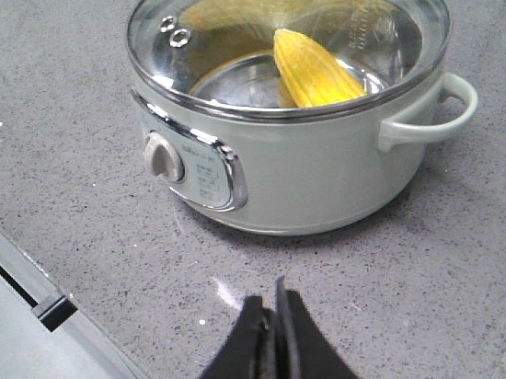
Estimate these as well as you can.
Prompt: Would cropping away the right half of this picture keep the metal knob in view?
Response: Yes

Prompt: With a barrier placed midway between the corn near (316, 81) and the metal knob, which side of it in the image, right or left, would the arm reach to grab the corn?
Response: Right

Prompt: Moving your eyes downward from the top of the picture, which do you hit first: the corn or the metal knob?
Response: The corn

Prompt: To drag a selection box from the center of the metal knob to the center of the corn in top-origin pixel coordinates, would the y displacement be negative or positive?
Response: Negative

